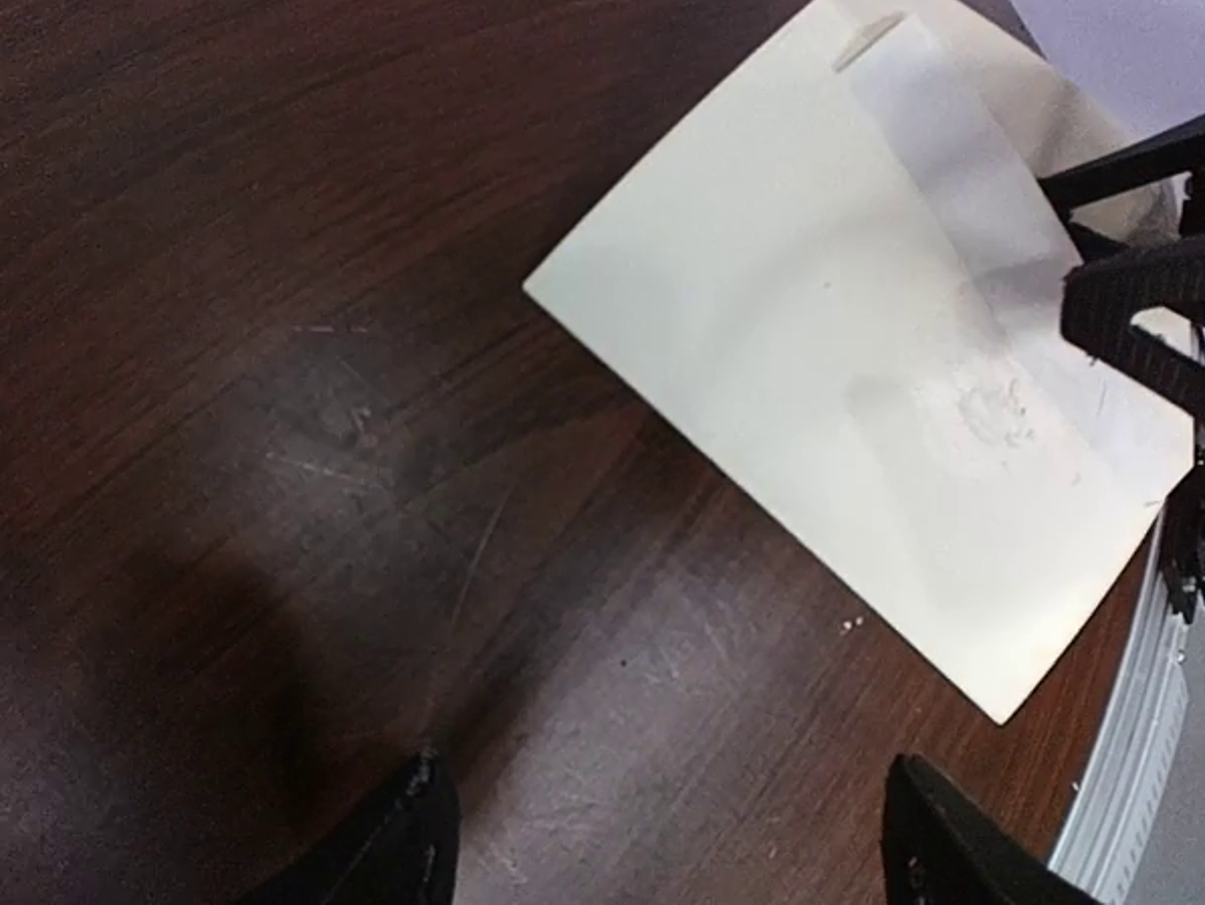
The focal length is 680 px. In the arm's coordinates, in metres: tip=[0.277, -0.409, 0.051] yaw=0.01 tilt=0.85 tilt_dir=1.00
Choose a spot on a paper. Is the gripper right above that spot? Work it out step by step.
Paper: at (774, 279)
Where the gripper would land: (557, 744)
Gap right in the image ~ 0.041 m
Gap up in the image ~ 0.104 m
Image right, in the arm's axes = (cos(yaw), sin(yaw)) = (cos(0.01), sin(0.01)) = (1.000, 0.010)
Image up, in the arm's axes = (-sin(yaw), cos(yaw)) = (-0.010, 1.000)
Move = gap right * image right + gap up * image up = 0.041 * (1.000, 0.010) + 0.104 * (-0.010, 1.000) = (0.040, 0.104) m
New position = tip + move = (0.277, -0.409) + (0.040, 0.104) = (0.317, -0.305) m
Length of the move = sqrt(0.040**2 + 0.104**2) = 0.111 m
Lined up (within 0.02 m)? 0.111 >= 0.02, so no
